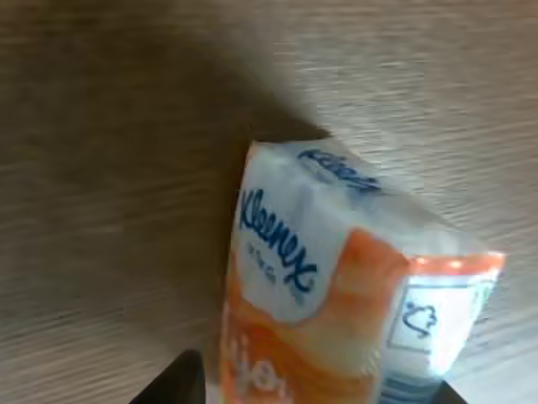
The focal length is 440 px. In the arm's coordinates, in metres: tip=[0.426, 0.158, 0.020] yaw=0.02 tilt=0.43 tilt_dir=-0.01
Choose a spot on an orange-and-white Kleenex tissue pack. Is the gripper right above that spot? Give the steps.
Orange-and-white Kleenex tissue pack: at (329, 310)
Going straight down, the gripper lands at: (290, 374)
Offset right in the picture ≈ 0.000 m
Offset up in the picture ≈ 0.028 m
Picture right, in the arm's axes = (cos(yaw), sin(yaw)) = (cos(0.02), sin(0.02)) = (1.000, 0.020)
Picture up, in the arm's axes = (-sin(yaw), cos(yaw)) = (-0.020, 1.000)
Move = offset right × picture right + offset up × picture up = 0.000 × (1.000, 0.020) + 0.028 × (-0.020, 1.000) = (-0.001, 0.028) m
Goal = tip + move = (0.426, 0.158) + (-0.001, 0.028) = (0.425, 0.186) m
Distance to move = √((-0.001)² + 0.028²) = 0.028 m
Lined up (within 0.02 m)? 0.028 ≥ 0.02, so no
